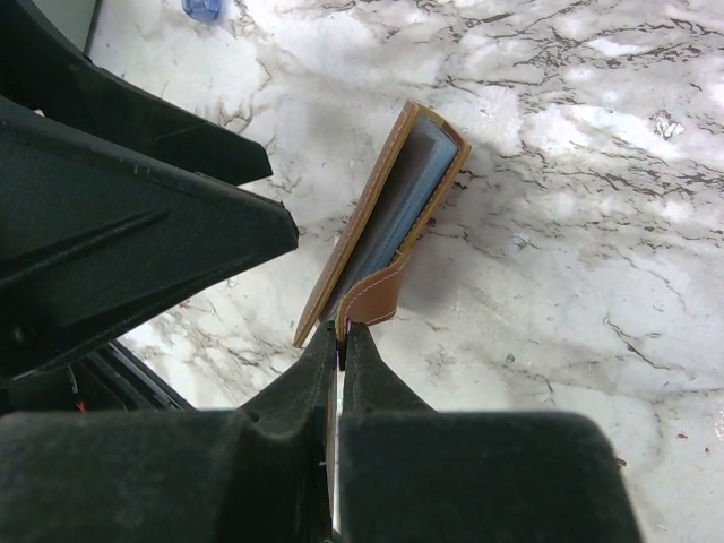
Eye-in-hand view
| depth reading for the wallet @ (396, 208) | 16 centimetres |
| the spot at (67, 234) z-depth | 11 centimetres |
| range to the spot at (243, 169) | 20 centimetres |
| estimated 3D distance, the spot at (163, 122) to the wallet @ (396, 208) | 11 centimetres |
